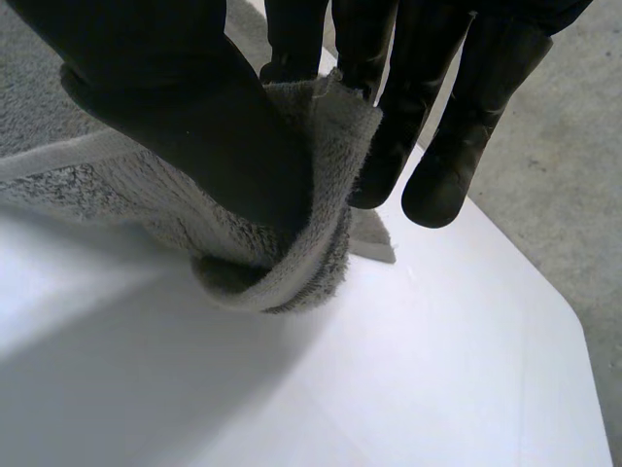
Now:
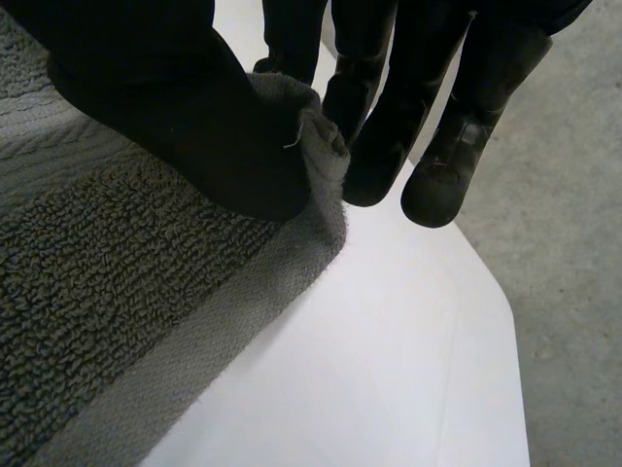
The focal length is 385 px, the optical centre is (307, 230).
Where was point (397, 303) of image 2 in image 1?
[475, 314]
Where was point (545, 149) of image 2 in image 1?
[591, 175]
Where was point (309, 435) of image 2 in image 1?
[431, 396]
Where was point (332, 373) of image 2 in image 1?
[438, 360]
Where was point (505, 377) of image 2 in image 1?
[578, 377]
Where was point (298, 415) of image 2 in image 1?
[423, 384]
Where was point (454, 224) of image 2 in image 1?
[512, 245]
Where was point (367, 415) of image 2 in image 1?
[466, 390]
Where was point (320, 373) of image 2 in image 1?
[430, 359]
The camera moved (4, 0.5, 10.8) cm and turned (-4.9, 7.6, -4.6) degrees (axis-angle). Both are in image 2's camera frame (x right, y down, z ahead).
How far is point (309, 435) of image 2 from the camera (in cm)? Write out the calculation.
Same point in image 1: (431, 396)
Lens distortion: small
Without the rotation = (431, 396) rotated by (4.9, -7.6, 4.6) degrees = (362, 361)
Disparity in y = 361 - 435 = -74 px
Pixels from centre = 361 - 230 = 131 px
Depth = (focal length · move down - pixels from centre · move ahead) / disparity = (385 · 0.5 - 131 · 10.8) / (-74) = (192.5 - 1414.8) / (-74) = -1222.3 / (-74) = 16.5 cm
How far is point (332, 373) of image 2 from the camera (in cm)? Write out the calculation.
Same point in image 1: (438, 360)
Lens distortion: small
Without the rotation = (438, 360) rotated by (4.9, -7.6, 4.6) degrees = (372, 328)
Disparity in y = 328 - 373 = -45 px
Pixels from centre = 328 - 230 = 98 px
Depth = (focal length · move down - pixels from centre · move ahead) / disparity = (385 · 0.5 - 98 · 10.8) / (-45) = (192.5 - 1058.4) / (-45) = -865.9 / (-45) = 19.2 cm
